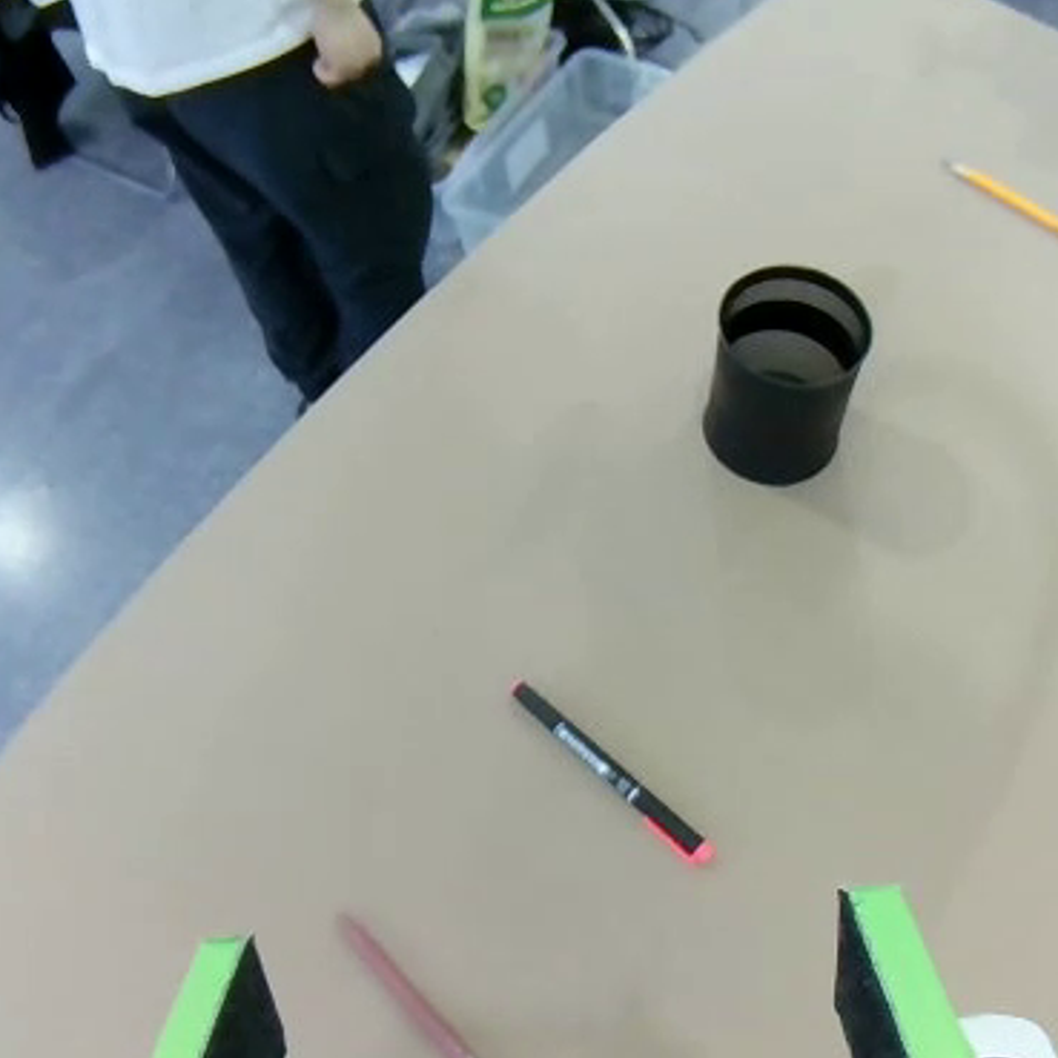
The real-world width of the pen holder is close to 3 inches.
